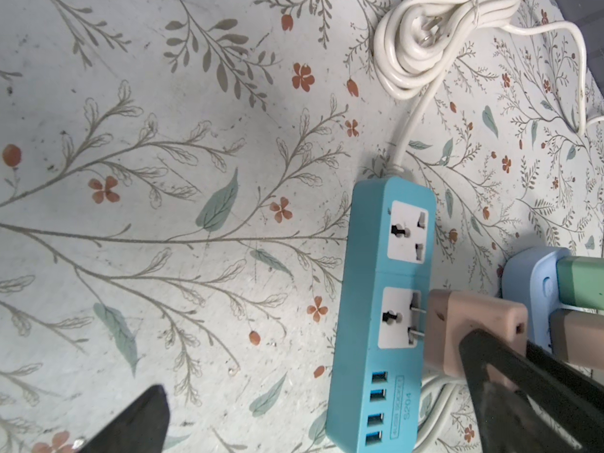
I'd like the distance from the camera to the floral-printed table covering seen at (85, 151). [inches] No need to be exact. The floral-printed table covering seen at (85, 151) sits about 6 inches away.
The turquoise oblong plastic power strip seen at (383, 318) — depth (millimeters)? 199 millimeters or so.
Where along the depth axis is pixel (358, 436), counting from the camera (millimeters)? Roughly 184 millimeters from the viewpoint.
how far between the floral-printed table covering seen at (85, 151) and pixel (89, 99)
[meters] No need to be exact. Roughly 0.02 meters.
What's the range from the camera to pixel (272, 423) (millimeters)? Roughly 193 millimeters.
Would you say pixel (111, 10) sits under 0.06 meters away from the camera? Nope
